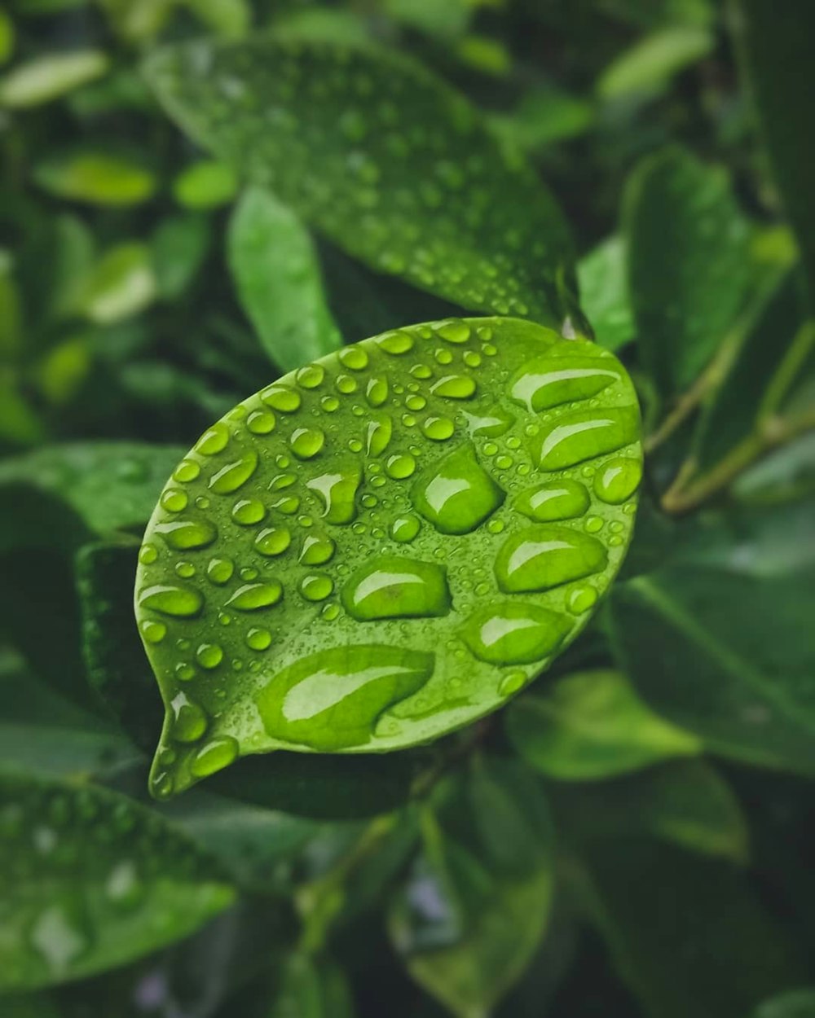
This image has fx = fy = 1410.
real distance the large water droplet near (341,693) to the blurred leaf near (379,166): 9.3 cm
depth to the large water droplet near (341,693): 11.5 cm
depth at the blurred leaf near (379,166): 18.5 cm
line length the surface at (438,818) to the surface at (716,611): 5.8 cm
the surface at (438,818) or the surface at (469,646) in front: the surface at (469,646)
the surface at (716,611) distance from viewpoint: 22.6 cm
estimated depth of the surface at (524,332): 13.0 cm
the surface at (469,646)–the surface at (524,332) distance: 3.2 cm
